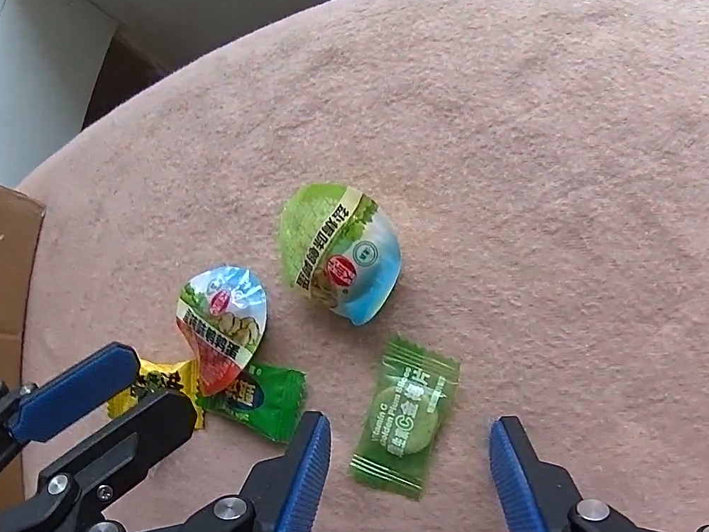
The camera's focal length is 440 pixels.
Along the camera's viewing axis, the pale green wrapper seen at column 408, row 427 is 13 cm out.
Width-wise, the pale green wrapper seen at column 408, row 427 comes in at 2 cm.
The distance between the lens and the green egg-shaped cup seen at column 343, row 257 is 12 cm.
